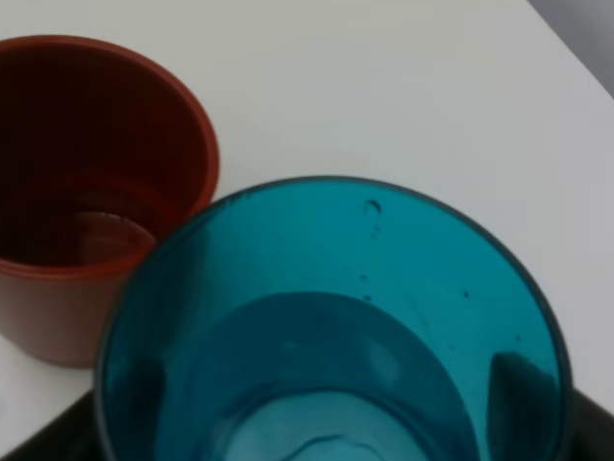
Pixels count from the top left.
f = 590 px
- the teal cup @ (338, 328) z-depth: 14.5 cm.
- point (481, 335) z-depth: 11.6 cm.
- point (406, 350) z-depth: 14.0 cm.
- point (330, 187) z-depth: 11.3 cm.
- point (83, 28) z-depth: 28.0 cm.
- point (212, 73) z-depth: 29.6 cm.
